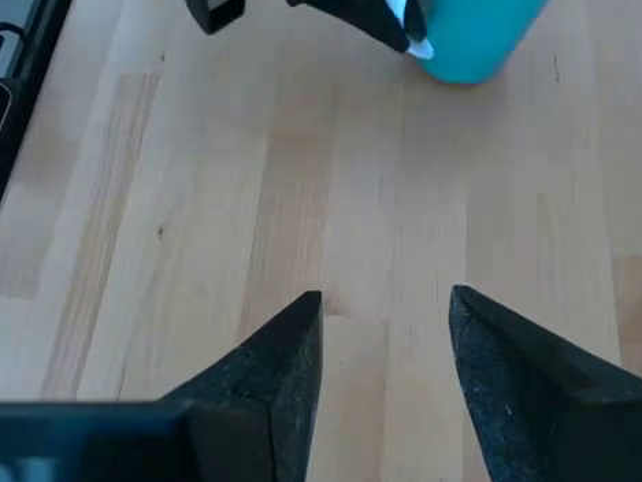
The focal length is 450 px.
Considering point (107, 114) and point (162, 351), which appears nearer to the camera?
point (162, 351)

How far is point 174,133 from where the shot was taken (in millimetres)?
328

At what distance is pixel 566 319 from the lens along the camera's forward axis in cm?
26.6

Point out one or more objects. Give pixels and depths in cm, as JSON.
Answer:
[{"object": "teal mug", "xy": [477, 39], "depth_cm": 26.3}]

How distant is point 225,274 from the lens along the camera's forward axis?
29.2 centimetres

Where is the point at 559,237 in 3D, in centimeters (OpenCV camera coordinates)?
(15.6, -0.2, 28.3)

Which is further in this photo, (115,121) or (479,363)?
(115,121)

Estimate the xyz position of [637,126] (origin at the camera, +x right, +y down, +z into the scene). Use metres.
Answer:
(0.225, -0.081, 0.303)

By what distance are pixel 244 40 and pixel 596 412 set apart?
36.0 cm

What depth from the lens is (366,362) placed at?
0.879ft

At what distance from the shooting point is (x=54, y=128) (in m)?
0.338

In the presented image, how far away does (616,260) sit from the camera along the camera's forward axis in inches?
10.84

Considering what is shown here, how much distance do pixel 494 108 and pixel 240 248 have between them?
20.7 cm

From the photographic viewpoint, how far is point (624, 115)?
1.006ft

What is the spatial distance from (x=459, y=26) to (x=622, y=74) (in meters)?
0.153

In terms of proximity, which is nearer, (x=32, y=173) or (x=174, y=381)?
(x=174, y=381)

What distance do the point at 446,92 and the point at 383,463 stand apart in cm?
25.4

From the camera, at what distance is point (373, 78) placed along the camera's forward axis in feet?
1.086
